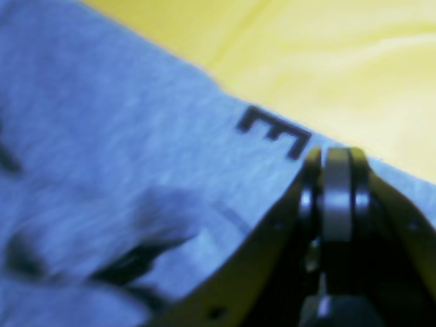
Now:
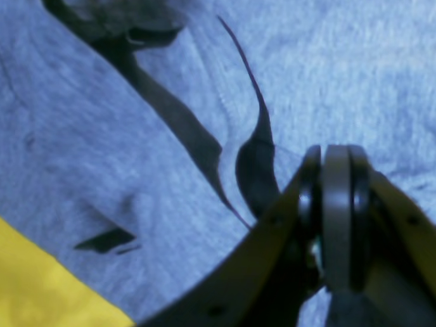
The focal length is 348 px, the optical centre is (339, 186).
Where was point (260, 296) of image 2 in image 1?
on the gripper
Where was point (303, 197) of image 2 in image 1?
on the gripper
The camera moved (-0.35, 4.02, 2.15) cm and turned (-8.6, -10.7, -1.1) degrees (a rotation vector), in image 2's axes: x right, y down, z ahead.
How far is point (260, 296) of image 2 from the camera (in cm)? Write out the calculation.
Match in image 1: it moves with the camera, so can't triangulate
Depth ≈ 6.4 cm
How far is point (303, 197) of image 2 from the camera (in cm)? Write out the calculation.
Match in image 1: it moves with the camera, so can't triangulate
Depth ≈ 9.4 cm
